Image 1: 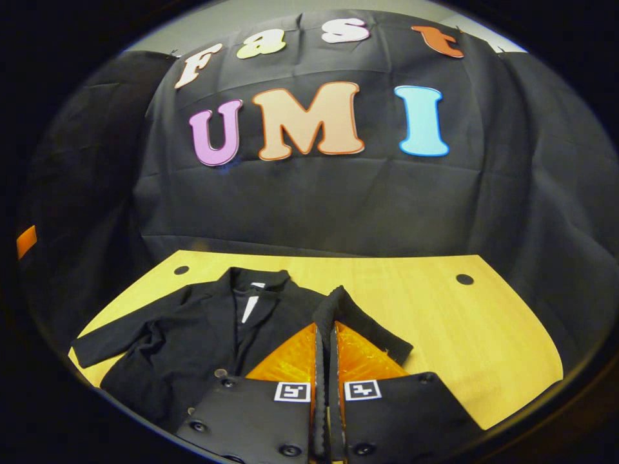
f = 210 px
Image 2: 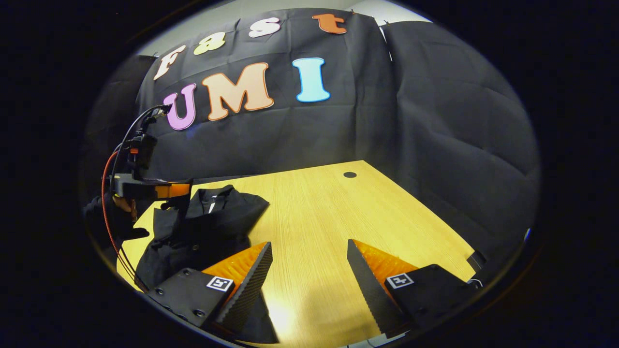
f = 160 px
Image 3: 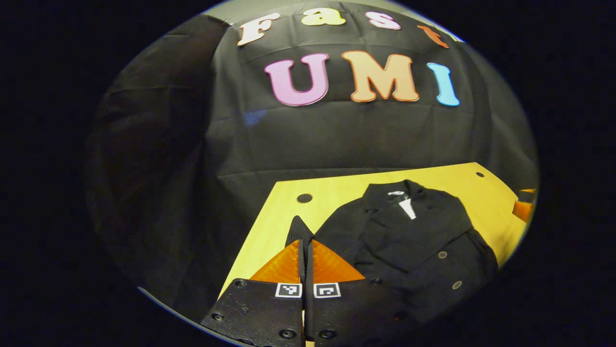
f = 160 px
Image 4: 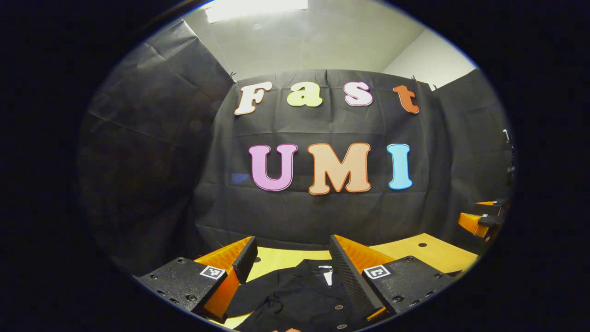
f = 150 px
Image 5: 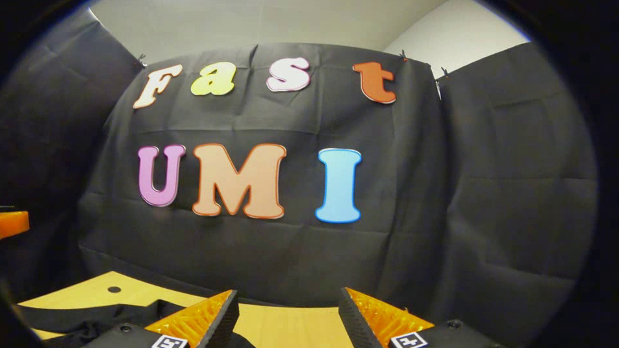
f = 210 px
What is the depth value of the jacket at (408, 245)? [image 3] around 8.3 inches
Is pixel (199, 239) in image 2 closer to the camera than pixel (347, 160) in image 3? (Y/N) Y
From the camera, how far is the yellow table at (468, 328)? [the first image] around 11.0 inches
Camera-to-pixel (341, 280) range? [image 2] around 8.9 inches
